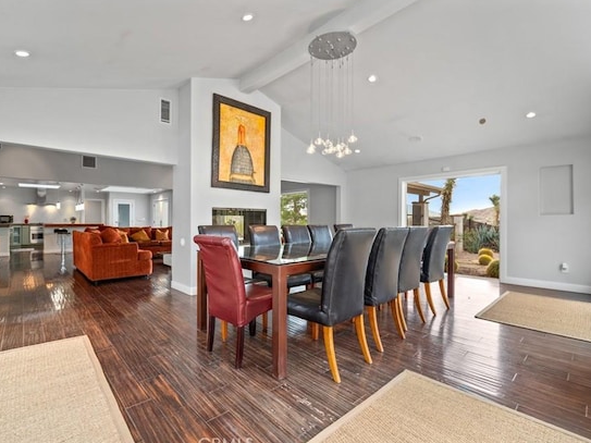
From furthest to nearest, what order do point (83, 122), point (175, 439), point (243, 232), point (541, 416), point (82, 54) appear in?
point (243, 232) → point (83, 122) → point (82, 54) → point (541, 416) → point (175, 439)

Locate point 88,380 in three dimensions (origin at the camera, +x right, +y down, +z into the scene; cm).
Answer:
(-143, 110, 192)

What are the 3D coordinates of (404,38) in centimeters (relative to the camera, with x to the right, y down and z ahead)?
(136, -232, 383)

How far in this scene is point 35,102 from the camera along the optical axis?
3.64 m

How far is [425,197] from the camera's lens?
7732 millimetres

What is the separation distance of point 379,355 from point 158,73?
4.41 meters

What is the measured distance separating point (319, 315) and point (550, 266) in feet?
17.2

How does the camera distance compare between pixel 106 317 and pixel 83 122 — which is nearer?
pixel 106 317

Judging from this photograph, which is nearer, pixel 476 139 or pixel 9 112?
pixel 9 112

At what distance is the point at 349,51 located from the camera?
12.0ft

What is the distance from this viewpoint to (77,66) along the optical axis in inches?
129

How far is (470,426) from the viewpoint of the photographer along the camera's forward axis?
1658mm

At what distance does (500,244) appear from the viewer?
5845 mm

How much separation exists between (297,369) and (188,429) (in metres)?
0.90

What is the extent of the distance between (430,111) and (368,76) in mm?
1328

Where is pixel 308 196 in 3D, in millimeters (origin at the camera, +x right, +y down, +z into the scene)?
(386, -806, 9507)

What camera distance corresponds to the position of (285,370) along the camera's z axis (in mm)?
2131

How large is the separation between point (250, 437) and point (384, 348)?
1.51 m

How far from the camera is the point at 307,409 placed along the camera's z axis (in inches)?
68.5

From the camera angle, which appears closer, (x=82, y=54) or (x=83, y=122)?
(x=82, y=54)

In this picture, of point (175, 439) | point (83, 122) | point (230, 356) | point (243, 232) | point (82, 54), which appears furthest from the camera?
point (243, 232)

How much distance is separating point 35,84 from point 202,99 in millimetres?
2142

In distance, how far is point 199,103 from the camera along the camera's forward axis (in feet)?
15.1
